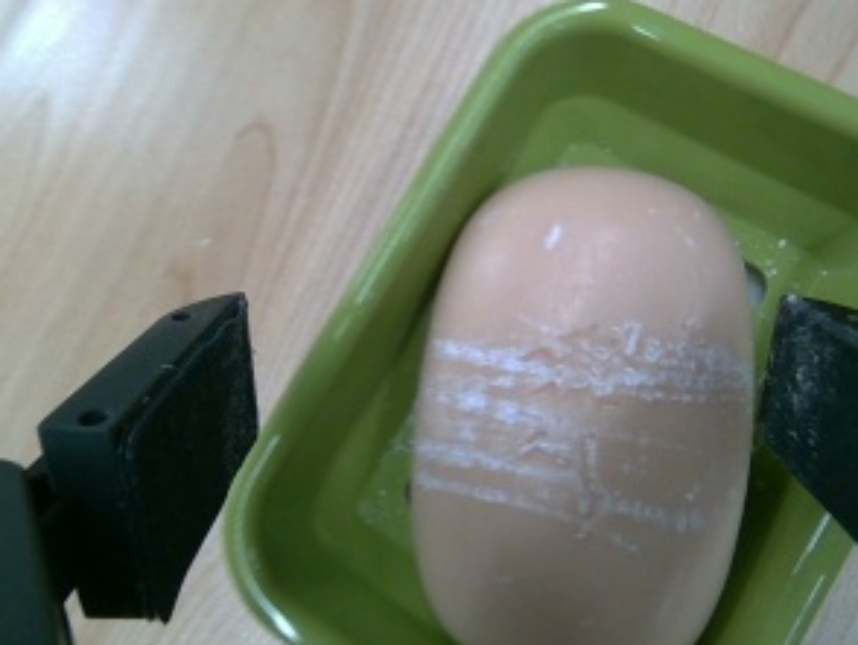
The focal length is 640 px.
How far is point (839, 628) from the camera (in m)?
0.126
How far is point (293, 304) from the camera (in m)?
0.154
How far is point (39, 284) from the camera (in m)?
0.166
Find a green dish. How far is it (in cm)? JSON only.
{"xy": [410, 261], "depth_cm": 12.0}
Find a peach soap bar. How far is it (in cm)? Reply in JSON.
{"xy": [585, 418], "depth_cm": 8.8}
